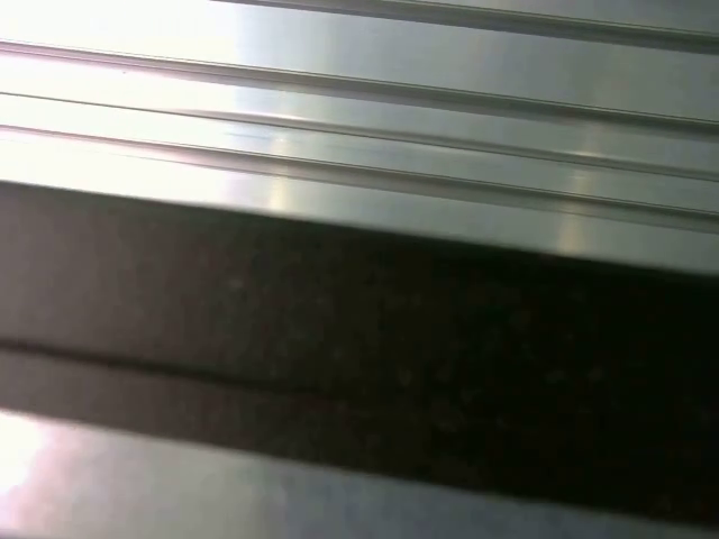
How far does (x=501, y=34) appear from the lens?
0.190 meters

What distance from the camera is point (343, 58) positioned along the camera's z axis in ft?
0.640

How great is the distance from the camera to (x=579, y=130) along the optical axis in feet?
0.613

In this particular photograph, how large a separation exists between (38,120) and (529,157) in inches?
8.75

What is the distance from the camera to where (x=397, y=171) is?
0.192m

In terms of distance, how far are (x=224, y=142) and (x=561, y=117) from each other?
14.7cm

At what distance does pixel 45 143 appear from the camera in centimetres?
20.3

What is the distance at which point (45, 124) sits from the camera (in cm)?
20.3

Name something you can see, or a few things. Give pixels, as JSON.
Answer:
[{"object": "dark band", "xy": [360, 359]}]

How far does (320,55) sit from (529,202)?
11.1 centimetres

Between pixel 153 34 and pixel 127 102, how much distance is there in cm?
3.3

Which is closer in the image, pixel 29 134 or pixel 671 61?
pixel 671 61

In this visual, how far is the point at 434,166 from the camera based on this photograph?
7.59 inches

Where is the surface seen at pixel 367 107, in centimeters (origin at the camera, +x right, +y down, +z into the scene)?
(0.4, -7.4, 19.5)

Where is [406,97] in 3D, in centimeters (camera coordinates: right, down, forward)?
(2.1, -7.8, 19.4)

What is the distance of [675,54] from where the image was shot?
7.21 inches
